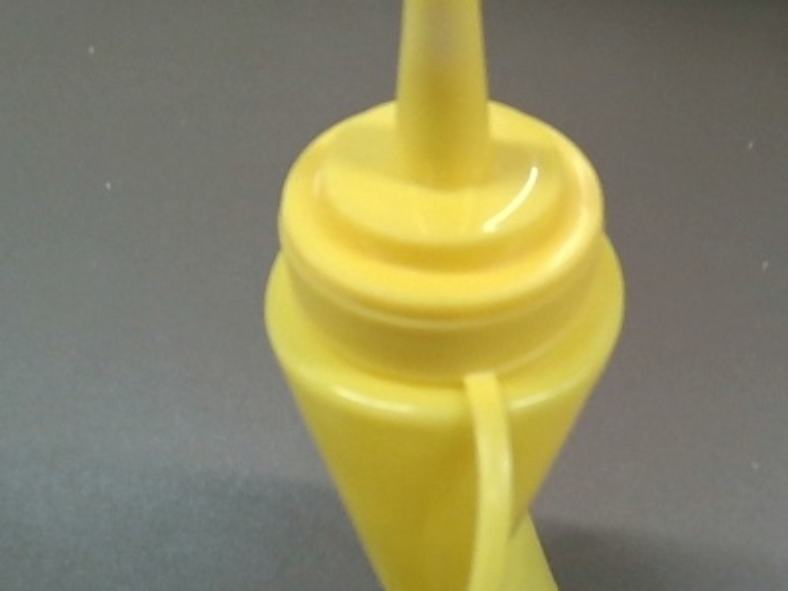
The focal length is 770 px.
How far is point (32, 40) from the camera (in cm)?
30.5
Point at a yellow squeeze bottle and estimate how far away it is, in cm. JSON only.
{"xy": [446, 294], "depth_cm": 9.1}
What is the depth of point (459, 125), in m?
0.09
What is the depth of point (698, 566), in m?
0.22
